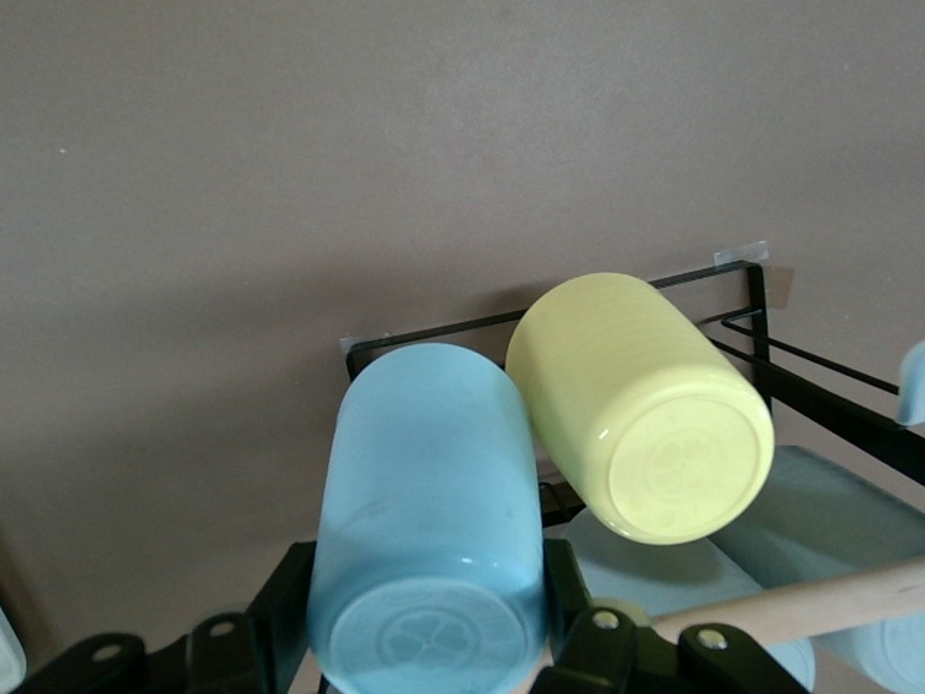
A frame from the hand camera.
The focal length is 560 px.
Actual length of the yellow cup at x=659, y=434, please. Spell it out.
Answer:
Ten centimetres.
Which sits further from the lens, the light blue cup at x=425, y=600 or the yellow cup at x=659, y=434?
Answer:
The yellow cup.
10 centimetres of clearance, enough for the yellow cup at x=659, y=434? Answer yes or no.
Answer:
Yes.
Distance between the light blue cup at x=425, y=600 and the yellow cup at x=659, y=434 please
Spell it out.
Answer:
Seven centimetres.
